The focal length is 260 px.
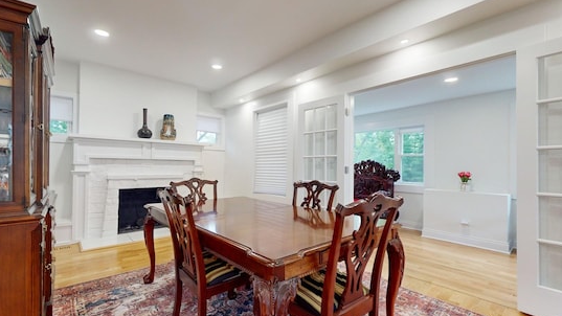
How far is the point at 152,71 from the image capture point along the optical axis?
4067 millimetres

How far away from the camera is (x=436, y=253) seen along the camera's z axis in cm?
348

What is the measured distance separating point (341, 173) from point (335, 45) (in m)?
1.45

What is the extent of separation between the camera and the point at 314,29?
292 centimetres

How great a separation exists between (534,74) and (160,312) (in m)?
3.21

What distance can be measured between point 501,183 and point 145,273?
5.03 m

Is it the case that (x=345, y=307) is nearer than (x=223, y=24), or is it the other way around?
(x=345, y=307)

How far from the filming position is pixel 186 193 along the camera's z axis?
428 cm

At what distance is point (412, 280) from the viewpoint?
8.48 ft

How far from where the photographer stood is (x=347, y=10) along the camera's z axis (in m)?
2.57

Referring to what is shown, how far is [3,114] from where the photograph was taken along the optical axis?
1325 mm

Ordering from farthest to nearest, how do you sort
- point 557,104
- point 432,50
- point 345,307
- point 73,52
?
point 73,52 → point 432,50 → point 557,104 → point 345,307

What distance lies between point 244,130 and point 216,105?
0.80 meters

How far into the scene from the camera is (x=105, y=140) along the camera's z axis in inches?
146

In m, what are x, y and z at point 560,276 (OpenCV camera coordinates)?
(1.92, 0.83, 1.90)

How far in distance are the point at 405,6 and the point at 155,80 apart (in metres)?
3.74

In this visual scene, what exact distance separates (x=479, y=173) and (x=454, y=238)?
1152 millimetres

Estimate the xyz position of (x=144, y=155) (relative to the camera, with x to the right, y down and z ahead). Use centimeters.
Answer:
(-220, -4, 410)

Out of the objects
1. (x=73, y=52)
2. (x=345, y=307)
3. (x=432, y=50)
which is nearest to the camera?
(x=345, y=307)

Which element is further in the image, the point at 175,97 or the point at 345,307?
the point at 175,97

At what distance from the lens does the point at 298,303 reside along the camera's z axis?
4.23 ft

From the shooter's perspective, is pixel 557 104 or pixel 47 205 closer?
pixel 47 205

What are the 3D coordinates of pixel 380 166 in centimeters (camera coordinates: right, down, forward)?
(190, 18, 519)
